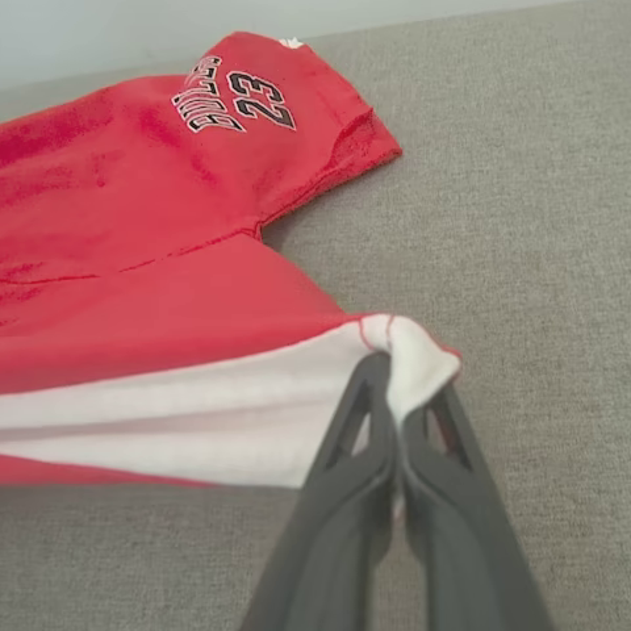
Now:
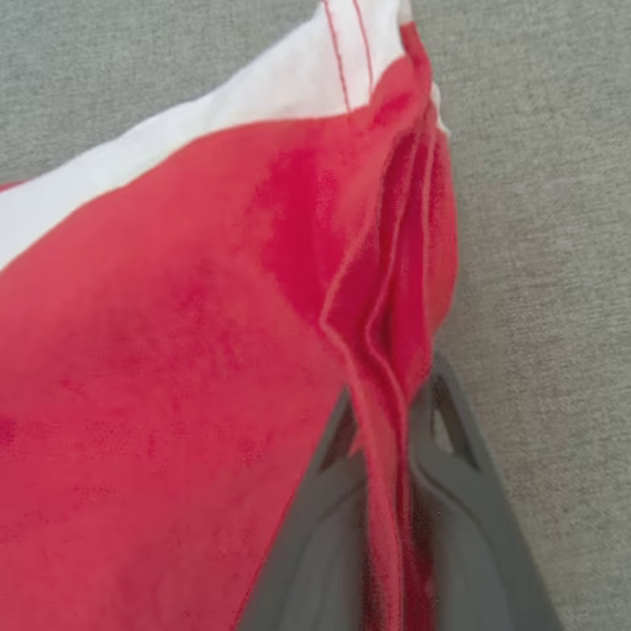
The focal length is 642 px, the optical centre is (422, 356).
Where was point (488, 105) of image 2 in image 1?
[613, 190]
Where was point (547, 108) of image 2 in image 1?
out of view
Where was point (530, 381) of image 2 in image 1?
out of view
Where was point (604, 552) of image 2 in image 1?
out of view
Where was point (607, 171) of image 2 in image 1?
out of view
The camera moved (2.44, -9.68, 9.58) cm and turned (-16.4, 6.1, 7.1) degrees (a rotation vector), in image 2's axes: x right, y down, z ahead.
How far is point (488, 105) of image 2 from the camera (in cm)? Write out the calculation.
Match in image 1: (613, 190)
Lens distortion: small
Without the rotation = (613, 190) rotated by (16.4, -6.1, -7.1) degrees = (524, -42)
Disparity in y = -42 − 105 = -147 px
Pixels from centre = -42 − 356 = -398 px
Depth = (focal length × move down − pixels from centre × move ahead) / disparity = (642 × (-9.68) − (-398) × 9.58) / (-147) = (-6214.56 − (-3812.84)) / (-147) = -2401.72 / (-147) = 16.3 cm
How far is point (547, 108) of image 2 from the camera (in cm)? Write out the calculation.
Match in image 1: out of view, so can't triangulate
Depth by eye ≈ 16.5 cm
